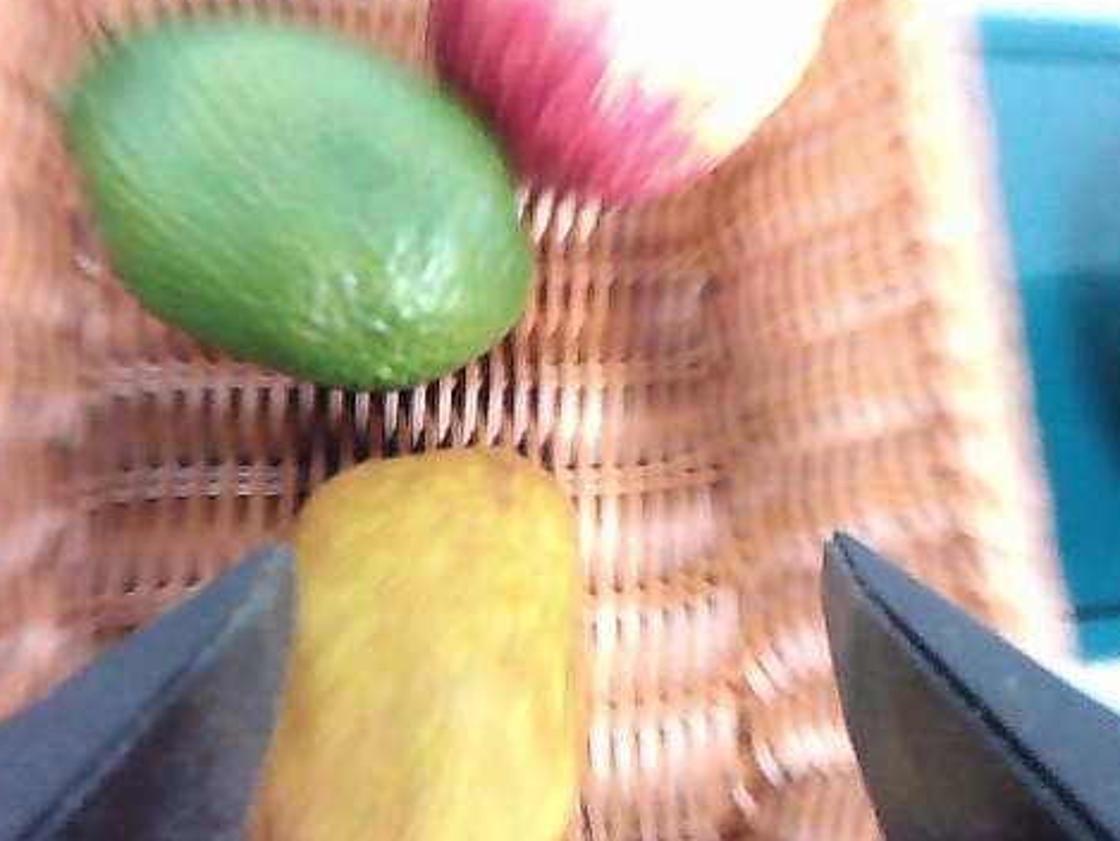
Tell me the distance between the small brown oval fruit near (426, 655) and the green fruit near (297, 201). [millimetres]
Just about 74 millimetres.

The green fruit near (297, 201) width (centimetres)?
Just about 5.8 centimetres.

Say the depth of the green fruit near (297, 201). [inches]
Around 6.9 inches.

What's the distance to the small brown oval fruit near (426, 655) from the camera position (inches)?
Approximately 6.4 inches.

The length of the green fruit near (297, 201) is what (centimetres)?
It's 8.5 centimetres long.

